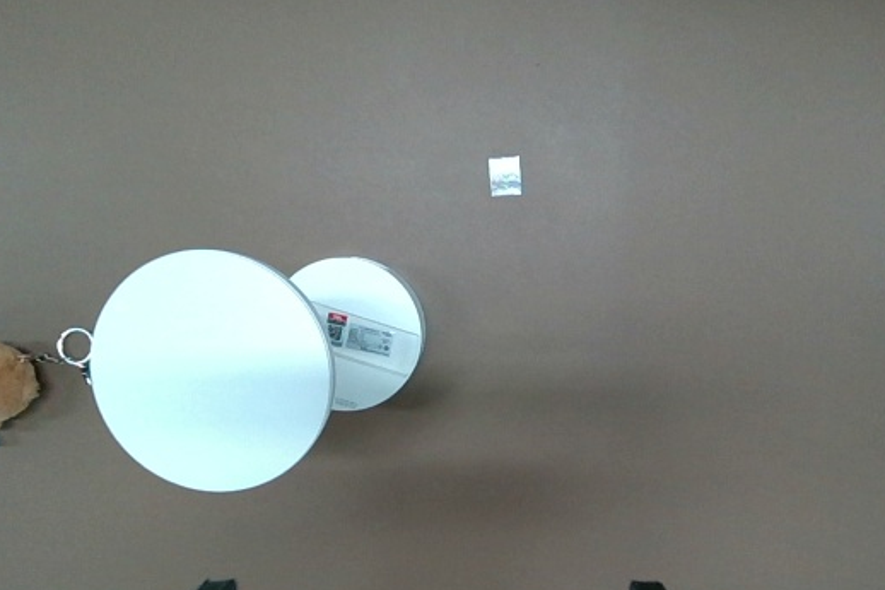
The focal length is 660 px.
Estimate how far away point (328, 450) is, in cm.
54.6
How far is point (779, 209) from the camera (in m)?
0.519
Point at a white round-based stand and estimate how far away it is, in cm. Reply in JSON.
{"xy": [366, 308], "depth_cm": 50.0}
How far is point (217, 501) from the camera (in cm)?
55.2
